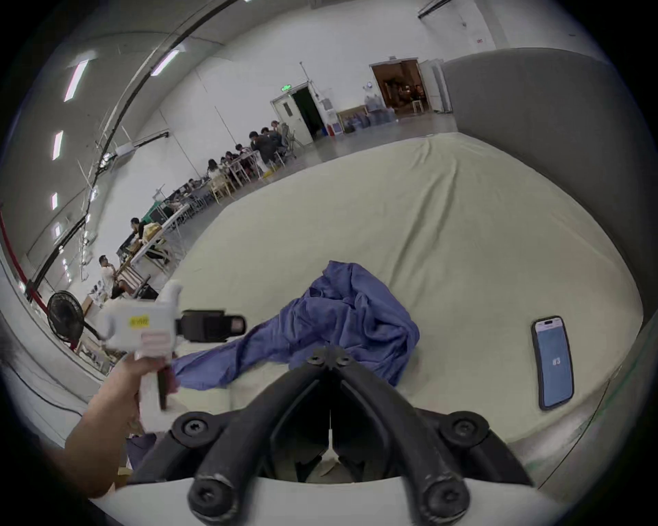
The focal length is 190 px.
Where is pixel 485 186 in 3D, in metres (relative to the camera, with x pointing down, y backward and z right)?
(-0.242, -0.452, 0.494)

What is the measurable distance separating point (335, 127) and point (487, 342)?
6.64m

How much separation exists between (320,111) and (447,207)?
6.54m

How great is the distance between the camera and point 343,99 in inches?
185.56

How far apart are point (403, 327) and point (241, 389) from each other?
12.96 inches

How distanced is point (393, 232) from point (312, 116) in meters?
6.59

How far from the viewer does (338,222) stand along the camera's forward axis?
0.61 m

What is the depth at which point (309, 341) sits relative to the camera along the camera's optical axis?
12.82 inches

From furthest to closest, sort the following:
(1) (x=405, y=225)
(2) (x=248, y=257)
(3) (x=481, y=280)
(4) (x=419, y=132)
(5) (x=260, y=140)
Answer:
(5) (x=260, y=140) > (4) (x=419, y=132) > (2) (x=248, y=257) > (1) (x=405, y=225) > (3) (x=481, y=280)

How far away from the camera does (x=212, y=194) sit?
4.71m

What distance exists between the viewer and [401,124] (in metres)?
4.13

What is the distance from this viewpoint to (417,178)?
625 mm

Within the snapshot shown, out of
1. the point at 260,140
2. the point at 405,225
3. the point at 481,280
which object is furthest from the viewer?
the point at 260,140

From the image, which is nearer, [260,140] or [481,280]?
[481,280]

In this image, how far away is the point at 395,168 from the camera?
2.496ft

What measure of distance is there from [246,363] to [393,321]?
0.30 m

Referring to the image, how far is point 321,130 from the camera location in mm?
5408

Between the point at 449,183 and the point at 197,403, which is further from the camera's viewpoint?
the point at 449,183

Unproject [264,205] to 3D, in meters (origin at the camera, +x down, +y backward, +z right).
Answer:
(-0.334, -1.061, -0.375)

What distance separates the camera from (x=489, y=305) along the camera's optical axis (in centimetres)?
25.2

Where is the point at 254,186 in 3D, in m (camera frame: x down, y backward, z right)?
(-1.895, -4.311, -1.817)

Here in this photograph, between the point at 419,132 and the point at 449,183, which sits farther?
the point at 419,132

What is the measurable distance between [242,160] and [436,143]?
474.7cm
